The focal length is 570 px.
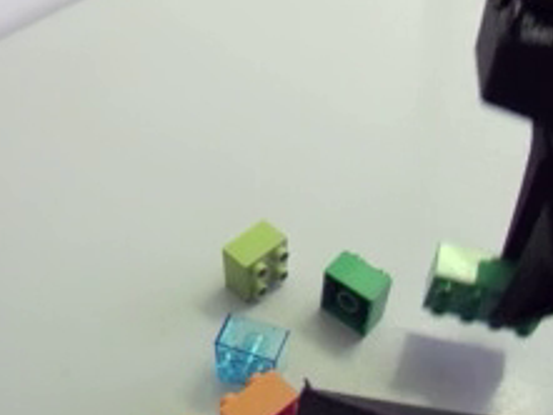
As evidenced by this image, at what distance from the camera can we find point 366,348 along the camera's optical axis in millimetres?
292

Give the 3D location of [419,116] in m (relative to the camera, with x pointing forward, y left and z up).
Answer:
(0.441, -0.116, 0.072)

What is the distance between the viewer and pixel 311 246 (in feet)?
1.127

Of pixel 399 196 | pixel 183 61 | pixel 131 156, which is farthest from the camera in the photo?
pixel 183 61

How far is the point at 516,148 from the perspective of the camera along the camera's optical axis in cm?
41.7

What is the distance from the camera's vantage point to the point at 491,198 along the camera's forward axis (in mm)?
376

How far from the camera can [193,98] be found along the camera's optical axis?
461 millimetres

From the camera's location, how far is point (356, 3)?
597 millimetres

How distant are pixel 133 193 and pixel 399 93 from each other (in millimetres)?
235

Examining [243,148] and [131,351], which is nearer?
[131,351]

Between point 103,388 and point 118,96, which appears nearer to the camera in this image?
point 103,388

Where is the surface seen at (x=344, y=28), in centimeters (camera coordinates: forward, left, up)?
(54.9, -7.4, 17.6)

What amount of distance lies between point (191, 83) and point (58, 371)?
0.282m

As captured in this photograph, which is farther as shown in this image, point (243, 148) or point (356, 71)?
point (356, 71)

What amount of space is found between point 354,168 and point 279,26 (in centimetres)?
22.6

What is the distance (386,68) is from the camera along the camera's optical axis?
49.3cm

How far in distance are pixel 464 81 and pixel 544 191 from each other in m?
0.264

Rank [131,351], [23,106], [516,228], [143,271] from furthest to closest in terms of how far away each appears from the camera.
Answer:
1. [23,106]
2. [143,271]
3. [131,351]
4. [516,228]

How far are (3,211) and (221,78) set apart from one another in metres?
0.217

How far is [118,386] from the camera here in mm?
273

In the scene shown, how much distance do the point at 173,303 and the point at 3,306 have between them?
0.343ft

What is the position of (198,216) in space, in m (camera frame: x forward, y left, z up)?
(0.362, 0.049, -0.006)

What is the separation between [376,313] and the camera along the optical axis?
0.291m
